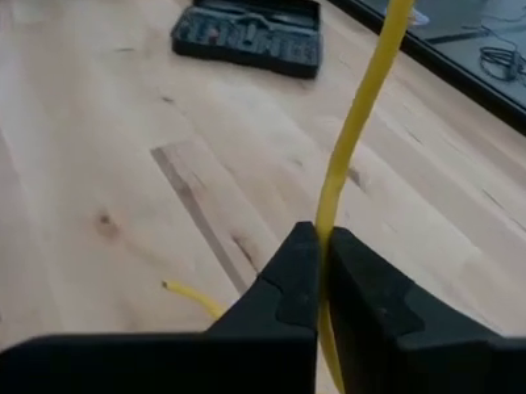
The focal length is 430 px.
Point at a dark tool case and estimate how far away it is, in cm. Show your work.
Location: (247, 25)
Endpoints: (186, 10), (320, 36)
Size in pixels = sqrt((320 - 186)^2 + (36 - 10)^2) = 136 px
Actual size: about 15.3 cm
Distance from the camera = focal length * actual size / size in pixels = 430 * 15.3 / 136 = 48.4 cm
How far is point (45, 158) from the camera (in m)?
0.302
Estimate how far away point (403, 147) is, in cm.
39.0
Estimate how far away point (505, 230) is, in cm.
33.5
